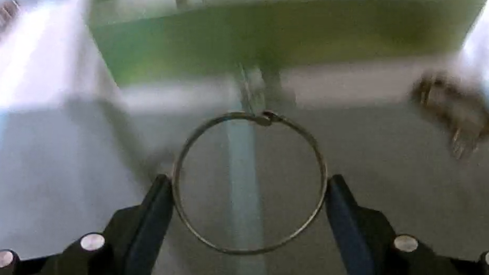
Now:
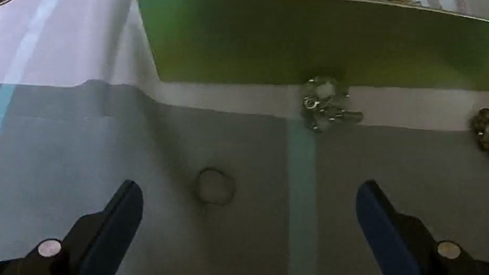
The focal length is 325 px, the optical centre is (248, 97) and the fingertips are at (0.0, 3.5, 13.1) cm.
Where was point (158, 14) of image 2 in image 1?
[109, 36]
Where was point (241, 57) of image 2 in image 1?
[185, 61]
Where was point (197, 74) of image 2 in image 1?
[149, 81]
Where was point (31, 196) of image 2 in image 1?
[22, 197]
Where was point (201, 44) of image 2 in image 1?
[149, 55]
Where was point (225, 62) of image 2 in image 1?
[171, 68]
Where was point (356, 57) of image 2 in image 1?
[293, 46]
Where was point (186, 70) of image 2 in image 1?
[139, 78]
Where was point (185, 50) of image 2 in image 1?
[136, 63]
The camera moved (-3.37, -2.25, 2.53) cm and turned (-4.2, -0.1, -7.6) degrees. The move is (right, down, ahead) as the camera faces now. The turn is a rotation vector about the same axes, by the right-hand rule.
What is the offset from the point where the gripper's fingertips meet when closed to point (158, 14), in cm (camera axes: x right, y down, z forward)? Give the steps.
Match in image 1: (109, 36)
Lens distortion: too large to triangulate
Estimated depth ≈ 13.9 cm
Right of the camera ≈ -4.1 cm
Down from the camera ≈ -3.7 cm
Offset = (right, down, depth) − fingertips = (-4.1, -3.7, 13.9) − (0.0, 3.5, 13.1) = (-4.1, -7.2, 0.8) cm
Between the fingers? no
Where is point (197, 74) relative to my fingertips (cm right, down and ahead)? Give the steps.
Match in image 1: (149, 81)
Lens distortion: too large to triangulate
Estimated depth ≈ 18.2 cm
Right of the camera = (x − centre x) × depth ÷ focal length = (197 − 248) × 18.2 ÷ 325 = -2.9 cm
Down from the camera = (y − centre y) × depth ÷ focal length = (74 − 97) × 18.2 ÷ 325 = -1.3 cm
Offset = (right, down, depth) − fingertips = (-2.9, -1.3, 18.2) − (0.0, 3.5, 13.1) = (-2.9, -4.8, 5.1) cm
Between the fingers? no
